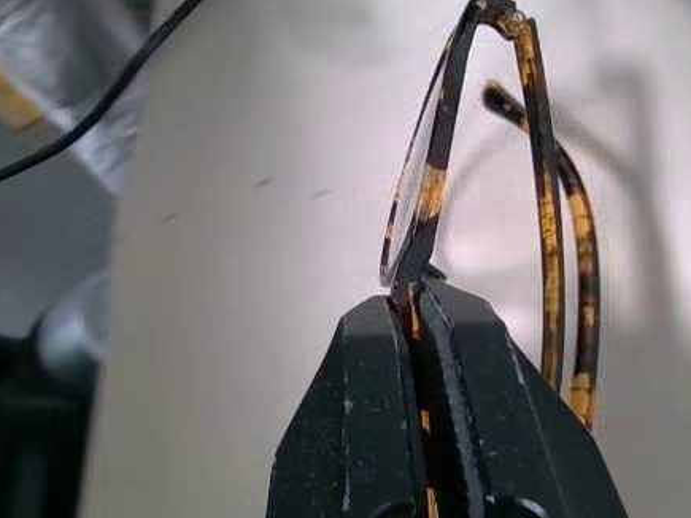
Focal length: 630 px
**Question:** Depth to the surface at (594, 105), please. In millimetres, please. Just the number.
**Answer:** 167

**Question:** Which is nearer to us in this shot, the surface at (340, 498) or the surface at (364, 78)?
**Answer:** surface at (340, 498)

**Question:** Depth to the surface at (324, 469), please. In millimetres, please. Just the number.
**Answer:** 63

